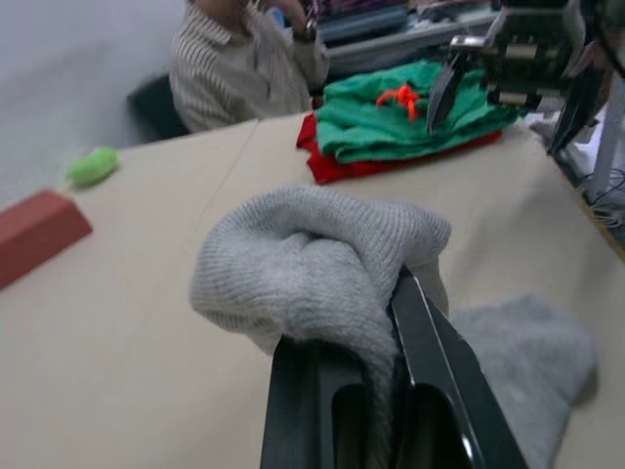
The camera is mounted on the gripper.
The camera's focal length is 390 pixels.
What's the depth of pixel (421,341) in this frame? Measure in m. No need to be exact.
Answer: 0.06 meters
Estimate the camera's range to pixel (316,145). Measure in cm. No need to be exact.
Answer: 51 centimeters
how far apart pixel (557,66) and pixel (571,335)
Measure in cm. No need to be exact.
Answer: 17 centimeters
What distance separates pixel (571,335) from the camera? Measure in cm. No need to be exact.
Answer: 22 centimeters
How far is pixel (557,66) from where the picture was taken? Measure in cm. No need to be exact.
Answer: 25 centimeters
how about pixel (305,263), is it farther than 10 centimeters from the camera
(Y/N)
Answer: N
